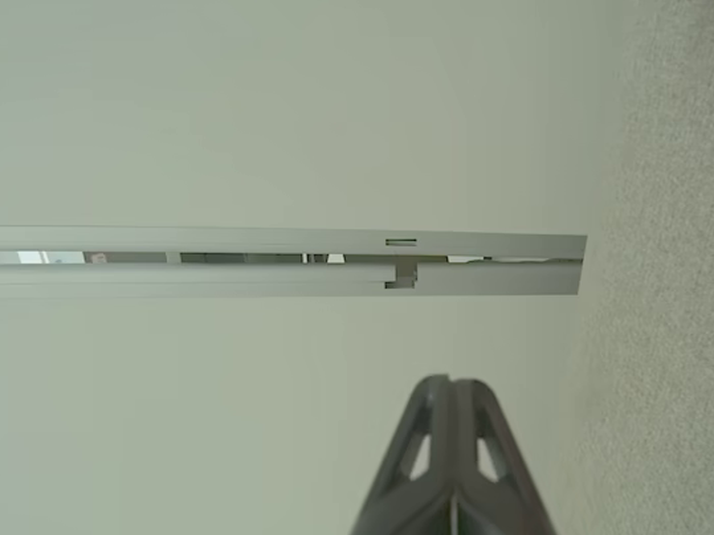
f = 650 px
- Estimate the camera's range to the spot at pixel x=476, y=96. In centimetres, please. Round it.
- I'd say 63 centimetres.
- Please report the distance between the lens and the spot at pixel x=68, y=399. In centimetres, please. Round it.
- It's about 75 centimetres away.
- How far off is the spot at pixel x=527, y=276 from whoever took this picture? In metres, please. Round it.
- That's 0.71 metres.
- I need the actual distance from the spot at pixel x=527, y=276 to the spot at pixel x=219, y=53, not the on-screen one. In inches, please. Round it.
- roughly 15 inches
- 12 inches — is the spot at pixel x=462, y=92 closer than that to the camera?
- no
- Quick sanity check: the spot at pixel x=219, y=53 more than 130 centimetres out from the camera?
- no
